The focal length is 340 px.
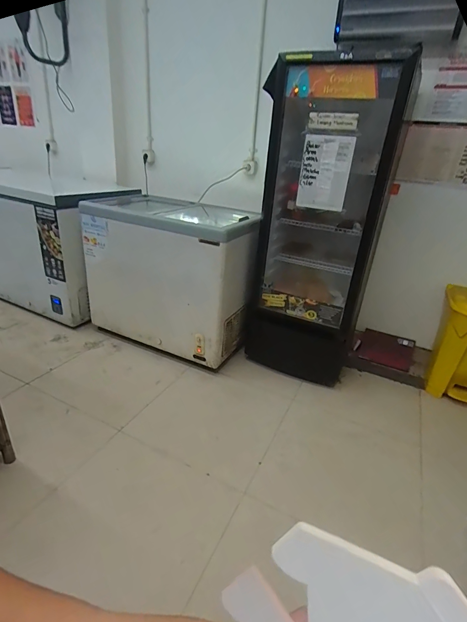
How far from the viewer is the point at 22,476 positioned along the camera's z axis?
1.27m

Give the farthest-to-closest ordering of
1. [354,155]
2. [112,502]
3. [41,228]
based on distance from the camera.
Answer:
[41,228] > [354,155] > [112,502]

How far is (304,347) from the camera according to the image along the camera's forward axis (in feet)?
6.19

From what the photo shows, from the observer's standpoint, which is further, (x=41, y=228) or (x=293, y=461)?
(x=41, y=228)

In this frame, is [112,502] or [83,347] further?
[83,347]

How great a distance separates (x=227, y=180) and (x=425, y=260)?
4.319 feet

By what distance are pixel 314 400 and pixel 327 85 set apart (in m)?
1.42

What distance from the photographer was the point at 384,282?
2.15 metres

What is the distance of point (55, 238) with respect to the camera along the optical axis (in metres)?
1.98

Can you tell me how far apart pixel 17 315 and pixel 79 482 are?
56.86 inches

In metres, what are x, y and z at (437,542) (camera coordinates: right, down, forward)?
(0.666, 0.757, 1.109)

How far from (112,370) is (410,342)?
71.84 inches

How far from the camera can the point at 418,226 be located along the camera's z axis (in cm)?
193.3

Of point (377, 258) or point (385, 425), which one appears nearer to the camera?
point (385, 425)

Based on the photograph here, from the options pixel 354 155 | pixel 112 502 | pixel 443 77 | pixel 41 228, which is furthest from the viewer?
pixel 41 228

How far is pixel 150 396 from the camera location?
5.806 feet

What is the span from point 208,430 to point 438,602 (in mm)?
1478

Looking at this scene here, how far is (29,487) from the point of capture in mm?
1241

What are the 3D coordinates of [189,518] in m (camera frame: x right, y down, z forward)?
(-0.154, 0.733, 1.201)

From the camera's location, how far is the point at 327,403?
1.76 metres

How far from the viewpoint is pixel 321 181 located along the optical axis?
1.49 metres

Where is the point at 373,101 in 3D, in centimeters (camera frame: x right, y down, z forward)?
(52.2, -78.4, 126.9)

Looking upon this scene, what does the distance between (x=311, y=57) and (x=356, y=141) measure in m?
0.35
